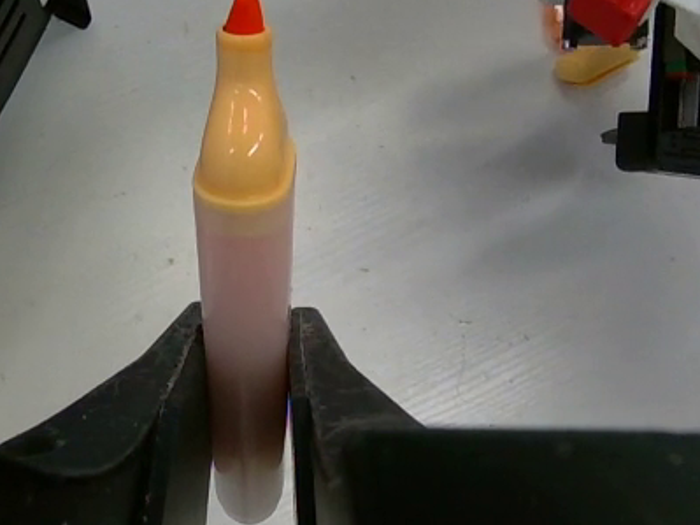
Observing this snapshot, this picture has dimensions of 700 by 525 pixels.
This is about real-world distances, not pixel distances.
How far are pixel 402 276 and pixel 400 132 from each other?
75mm

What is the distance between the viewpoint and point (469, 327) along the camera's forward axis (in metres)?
0.354

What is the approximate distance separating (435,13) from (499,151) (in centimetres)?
8.3

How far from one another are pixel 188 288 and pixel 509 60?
0.211 meters

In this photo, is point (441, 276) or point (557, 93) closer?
point (441, 276)

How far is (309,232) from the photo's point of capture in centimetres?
34.1

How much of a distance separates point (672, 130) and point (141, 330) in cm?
23.3

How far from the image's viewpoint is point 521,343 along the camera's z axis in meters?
0.360

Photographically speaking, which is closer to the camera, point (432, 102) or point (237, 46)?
point (237, 46)

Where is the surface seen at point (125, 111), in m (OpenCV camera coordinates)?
(-0.110, -0.074, 0.327)

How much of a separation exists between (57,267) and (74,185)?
40mm

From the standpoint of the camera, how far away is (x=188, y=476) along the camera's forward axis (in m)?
0.090

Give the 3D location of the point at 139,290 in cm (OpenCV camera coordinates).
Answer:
(-9.9, 1.3, 31.8)

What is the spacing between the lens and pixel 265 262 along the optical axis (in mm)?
103

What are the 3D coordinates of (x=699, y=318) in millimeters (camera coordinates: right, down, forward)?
(185, 30, 386)

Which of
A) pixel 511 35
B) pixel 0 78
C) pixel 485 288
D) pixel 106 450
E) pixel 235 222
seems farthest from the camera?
pixel 511 35

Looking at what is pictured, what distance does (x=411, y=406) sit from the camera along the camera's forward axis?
0.342 m

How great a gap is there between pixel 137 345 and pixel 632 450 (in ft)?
0.991

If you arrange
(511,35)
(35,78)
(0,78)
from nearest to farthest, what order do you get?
1. (0,78)
2. (35,78)
3. (511,35)

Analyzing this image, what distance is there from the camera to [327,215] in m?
0.344

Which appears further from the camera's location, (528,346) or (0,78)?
(528,346)

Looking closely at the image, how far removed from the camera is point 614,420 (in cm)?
36.6

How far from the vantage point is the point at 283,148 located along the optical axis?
0.096m
